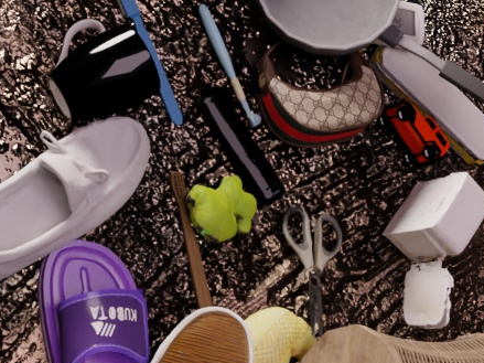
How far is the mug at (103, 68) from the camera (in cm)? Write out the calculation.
Endpoints: (56, 103), (149, 53)
True span ≈ 11.3 cm
Span in the image = √((149 − 56)² + (103 − 53)²) = 106 px
Focal length ≈ 1010 px
Distance = focal length × true span ÷ span in the image = 1010 × 11.3 ÷ 106 = 107.7 cm
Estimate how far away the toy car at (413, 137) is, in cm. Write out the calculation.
Endpoints: (398, 102), (436, 161)
True span ≈ 8.8 cm
Span in the image = √((436 − 398)² + (161 − 102)²) = 70 px
Distance = focal length × true span ÷ span in the image = 1010 × 8.8 ÷ 70 = 127.0 cm
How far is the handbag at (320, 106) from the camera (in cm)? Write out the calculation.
Endpoints: (259, 96), (383, 96)
True span ≈ 15.0 cm
Span in the image = 383 − 259 = 124 px
Distance = focal length × true span ÷ span in the image = 1010 × 15.0 ÷ 124 = 122.2 cm
